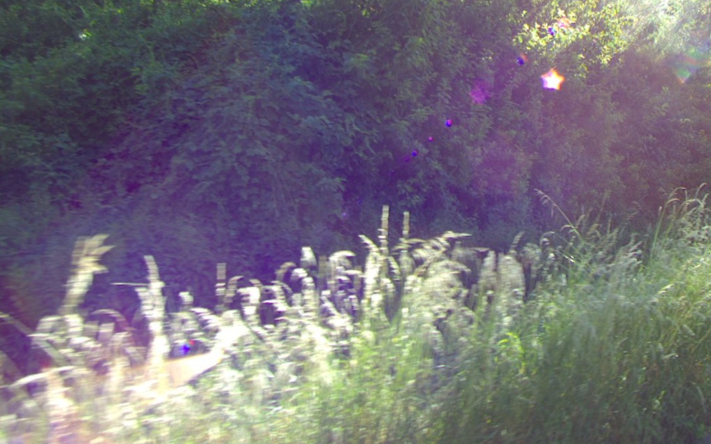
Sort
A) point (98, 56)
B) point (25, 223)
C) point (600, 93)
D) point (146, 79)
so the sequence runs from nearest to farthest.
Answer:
point (25, 223)
point (146, 79)
point (98, 56)
point (600, 93)

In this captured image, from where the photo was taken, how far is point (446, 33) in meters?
9.42

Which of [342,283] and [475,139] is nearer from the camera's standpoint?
[342,283]

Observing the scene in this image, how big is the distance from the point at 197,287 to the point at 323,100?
11.1 feet

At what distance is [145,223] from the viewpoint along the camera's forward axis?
657 centimetres

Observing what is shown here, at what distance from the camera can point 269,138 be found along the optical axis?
23.7 ft

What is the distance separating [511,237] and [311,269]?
10.2 feet

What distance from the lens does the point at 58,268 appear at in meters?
5.48

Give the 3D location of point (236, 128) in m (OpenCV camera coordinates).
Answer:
(-1.23, -0.93, 7.17)

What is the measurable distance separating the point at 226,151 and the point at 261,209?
66 centimetres

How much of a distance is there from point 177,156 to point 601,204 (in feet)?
24.3

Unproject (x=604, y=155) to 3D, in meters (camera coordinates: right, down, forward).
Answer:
(4.40, -1.14, 12.12)

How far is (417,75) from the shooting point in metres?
9.06

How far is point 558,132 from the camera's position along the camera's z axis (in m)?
11.9

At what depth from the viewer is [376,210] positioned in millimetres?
8296

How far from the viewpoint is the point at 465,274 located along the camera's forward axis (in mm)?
8415

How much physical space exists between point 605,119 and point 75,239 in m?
9.24

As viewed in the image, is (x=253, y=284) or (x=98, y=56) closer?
(x=253, y=284)

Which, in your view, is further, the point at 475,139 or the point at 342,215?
the point at 475,139

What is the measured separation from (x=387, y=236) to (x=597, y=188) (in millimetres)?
4937

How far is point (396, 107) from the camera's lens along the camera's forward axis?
8.35m

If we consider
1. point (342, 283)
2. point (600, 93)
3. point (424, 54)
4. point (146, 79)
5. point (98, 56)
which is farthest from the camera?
point (600, 93)

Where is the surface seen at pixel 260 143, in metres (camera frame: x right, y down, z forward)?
(-0.96, -0.77, 7.05)
